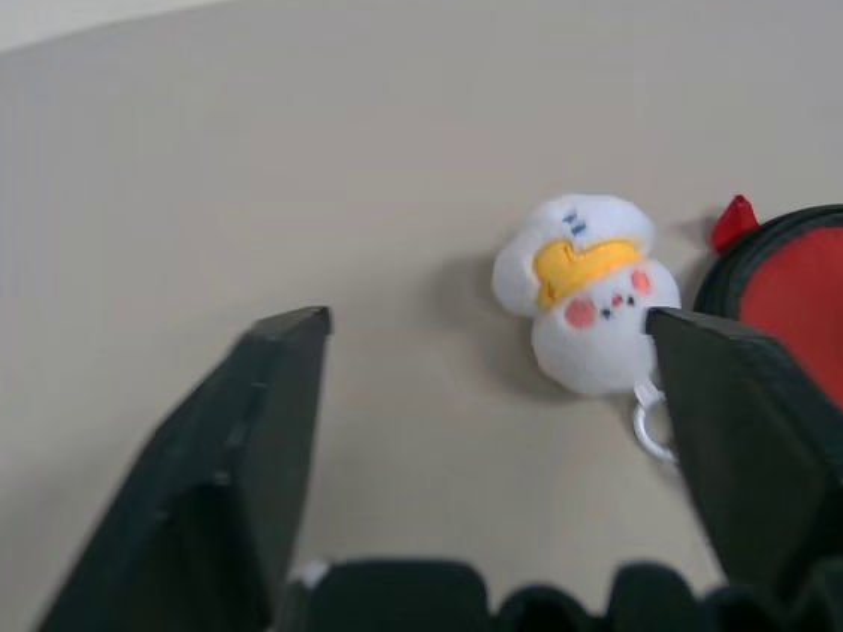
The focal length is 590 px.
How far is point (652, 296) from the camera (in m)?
0.185
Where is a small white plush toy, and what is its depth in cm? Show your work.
Location: (585, 290)
Endpoints: (549, 377), (642, 212)
Size in the image = √((642 - 549)² + (377 - 212)²) = 189 px
Real size ≈ 6.5 cm
Distance from the camera = focal length · real size / size in the image = 590 · 6.5 / 189 = 20.3 cm
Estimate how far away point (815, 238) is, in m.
0.232
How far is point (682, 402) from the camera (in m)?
0.089
